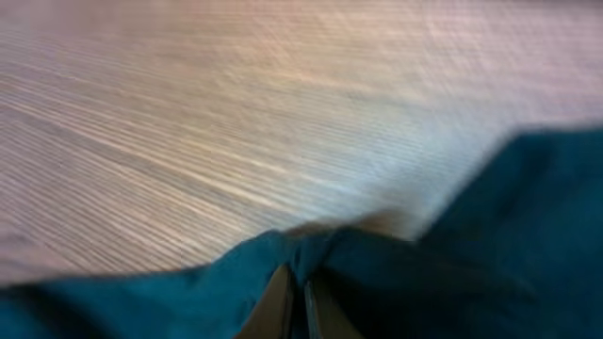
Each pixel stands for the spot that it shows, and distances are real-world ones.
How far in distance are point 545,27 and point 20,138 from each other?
40.6 centimetres

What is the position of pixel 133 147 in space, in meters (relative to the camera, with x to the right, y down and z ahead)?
(-0.127, -0.016, 0.234)

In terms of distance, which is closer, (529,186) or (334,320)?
(334,320)

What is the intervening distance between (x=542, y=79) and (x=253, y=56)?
0.176 meters

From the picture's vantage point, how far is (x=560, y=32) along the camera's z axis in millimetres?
166

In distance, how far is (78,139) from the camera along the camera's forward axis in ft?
0.830

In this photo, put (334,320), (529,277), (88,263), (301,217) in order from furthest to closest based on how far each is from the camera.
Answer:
(88,263) > (301,217) > (529,277) > (334,320)

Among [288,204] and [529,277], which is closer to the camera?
[529,277]

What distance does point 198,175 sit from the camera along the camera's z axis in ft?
0.695

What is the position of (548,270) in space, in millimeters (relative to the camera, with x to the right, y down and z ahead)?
(115, 47, 140)

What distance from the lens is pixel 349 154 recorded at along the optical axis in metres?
0.185

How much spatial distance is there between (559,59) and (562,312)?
12.8 centimetres

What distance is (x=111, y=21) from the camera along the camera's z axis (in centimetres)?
27.2

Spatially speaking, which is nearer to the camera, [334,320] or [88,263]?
[334,320]

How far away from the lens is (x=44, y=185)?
252 millimetres

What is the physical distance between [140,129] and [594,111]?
28.4 cm

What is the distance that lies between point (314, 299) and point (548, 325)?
135 millimetres

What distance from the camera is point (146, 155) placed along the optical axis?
22.9 cm

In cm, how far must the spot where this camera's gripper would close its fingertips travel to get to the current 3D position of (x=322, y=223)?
8.7

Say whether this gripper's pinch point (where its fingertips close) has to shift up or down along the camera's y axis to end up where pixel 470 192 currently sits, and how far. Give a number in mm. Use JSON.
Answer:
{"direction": "up", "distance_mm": 22}

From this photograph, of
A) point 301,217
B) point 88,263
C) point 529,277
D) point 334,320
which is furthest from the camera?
point 88,263

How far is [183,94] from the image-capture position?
0.231m

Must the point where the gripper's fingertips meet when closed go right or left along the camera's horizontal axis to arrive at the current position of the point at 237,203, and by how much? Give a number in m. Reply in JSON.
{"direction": "left", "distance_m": 0.039}

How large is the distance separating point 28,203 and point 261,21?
0.244 metres

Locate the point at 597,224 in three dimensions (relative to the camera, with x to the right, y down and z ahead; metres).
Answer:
(0.137, 0.026, 0.139)

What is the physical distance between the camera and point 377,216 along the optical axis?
0.567 ft

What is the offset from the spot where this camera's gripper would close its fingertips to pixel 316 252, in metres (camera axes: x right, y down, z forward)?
(0.010, 0.013, 0.080)
